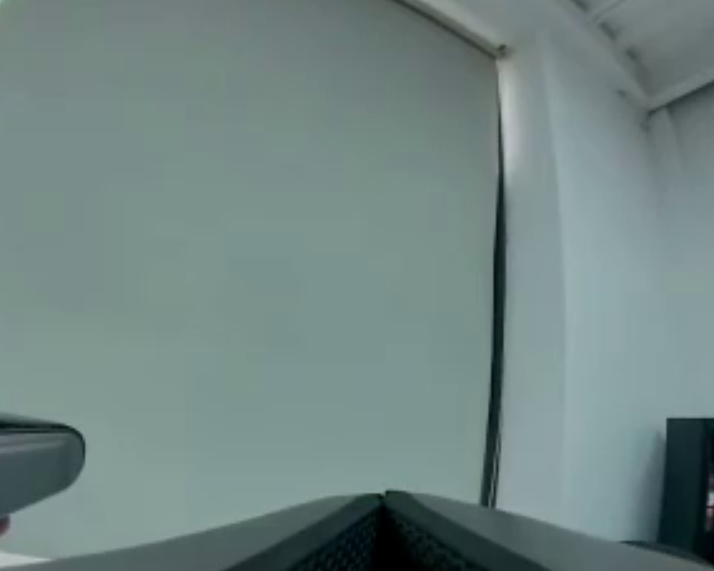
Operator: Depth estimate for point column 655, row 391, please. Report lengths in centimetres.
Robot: Close to 125.7 centimetres.
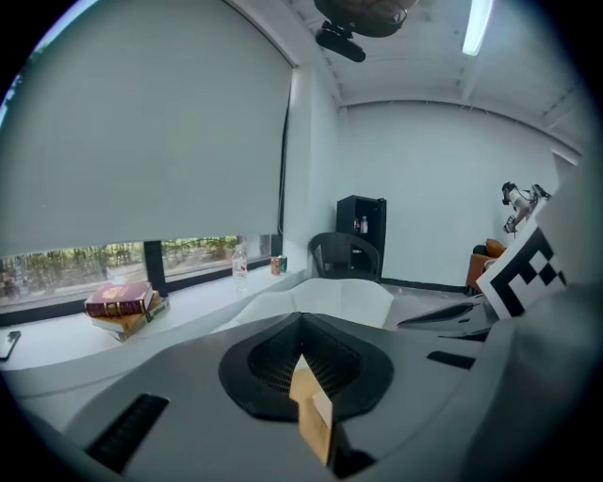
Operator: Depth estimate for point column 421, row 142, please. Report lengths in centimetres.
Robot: Close to 141.9 centimetres.
